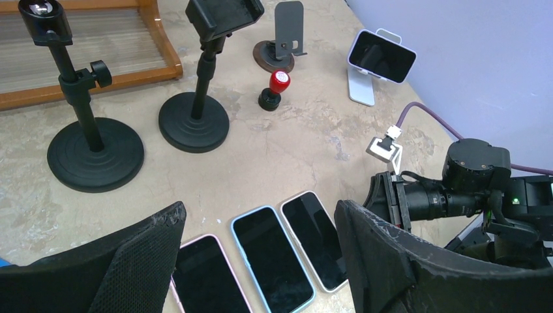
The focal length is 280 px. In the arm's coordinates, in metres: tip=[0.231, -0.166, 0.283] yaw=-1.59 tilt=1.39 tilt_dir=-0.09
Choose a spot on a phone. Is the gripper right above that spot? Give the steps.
Phone: at (269, 254)
Where the gripper would land: (204, 277)
Gap right in the picture ≈ 0.086 m
Gap up in the picture ≈ 0.036 m
Picture right, in the arm's axes = (cos(yaw), sin(yaw)) = (cos(-1.59), sin(-1.59)) = (-0.019, -1.000)
Picture up, in the arm's axes = (-sin(yaw), cos(yaw)) = (1.000, -0.019)
Move = gap right · picture right + gap up · picture up = 0.086 · (-0.019, -1.000) + 0.036 · (1.000, -0.019) = (0.034, -0.087) m
New position = tip + move = (0.231, -0.166) + (0.034, -0.087) = (0.265, -0.253) m
Length of the move = √(0.034² + (-0.087)²) = 0.093 m
Lined up (within 0.02 m)? 0.093 ≥ 0.02, so no
